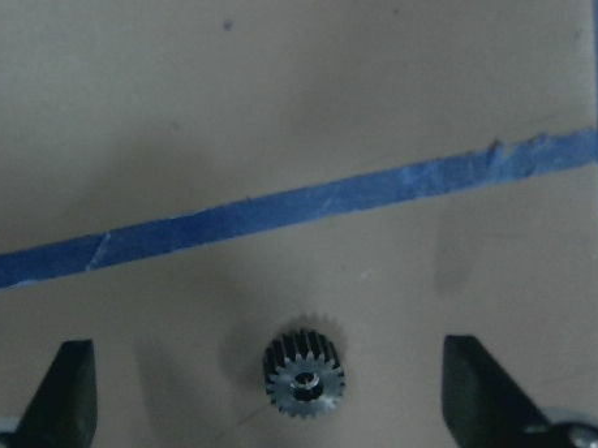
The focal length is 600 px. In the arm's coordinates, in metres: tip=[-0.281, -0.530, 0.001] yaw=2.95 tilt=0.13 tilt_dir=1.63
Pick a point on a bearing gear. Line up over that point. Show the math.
Bearing gear: at (302, 386)
Spot straight below the gripper: (261, 331)
Gap right in the picture ≈ 0.011 m
Gap up in the picture ≈ -0.014 m
Picture right, in the arm's axes = (cos(yaw), sin(yaw)) = (cos(2.95), sin(2.95)) = (-0.982, 0.190)
Picture up, in the arm's axes = (-sin(yaw), cos(yaw)) = (-0.190, -0.982)
Move = gap right × picture right + gap up × picture up = 0.011 × (-0.982, 0.190) + (-0.014) × (-0.190, -0.982) = (-0.008, 0.016) m
Target = tip + move = (-0.281, -0.530) + (-0.008, 0.016) = (-0.289, -0.514) m
Length of the move = √((-0.008)² + 0.016²) = 0.018 m
Lined up to begin with (within 0.02 m)? 0.018 < 0.02, so yes
